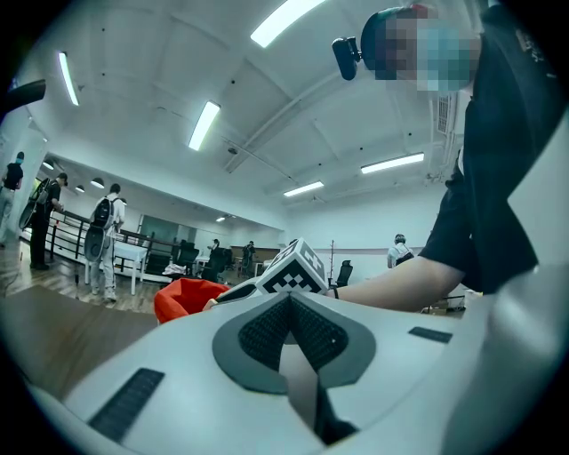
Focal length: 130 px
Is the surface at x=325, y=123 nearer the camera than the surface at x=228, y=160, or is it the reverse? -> Looks like the surface at x=325, y=123.
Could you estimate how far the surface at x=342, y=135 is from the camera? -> Depth: 7.5 ft.
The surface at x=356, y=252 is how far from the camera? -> Approximately 11.5 ft.
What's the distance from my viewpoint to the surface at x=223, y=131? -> I'd estimate 8.3 ft.
